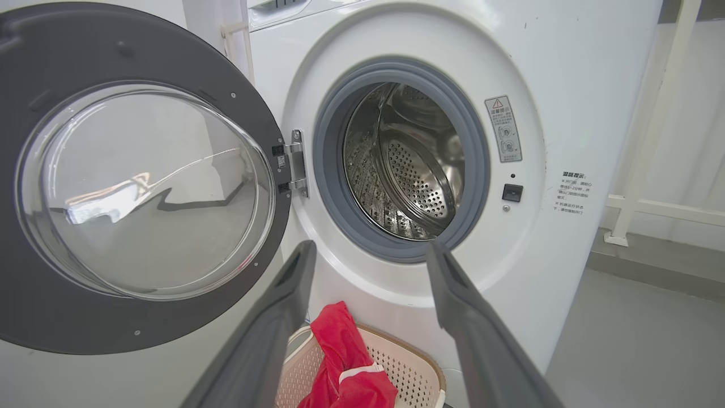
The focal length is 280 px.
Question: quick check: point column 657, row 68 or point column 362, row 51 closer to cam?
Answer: Point column 362, row 51.

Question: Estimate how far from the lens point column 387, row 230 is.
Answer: 585mm.

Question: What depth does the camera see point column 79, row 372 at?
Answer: 623mm.

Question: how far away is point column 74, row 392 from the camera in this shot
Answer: 574mm.

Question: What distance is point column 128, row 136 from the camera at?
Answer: 359mm.

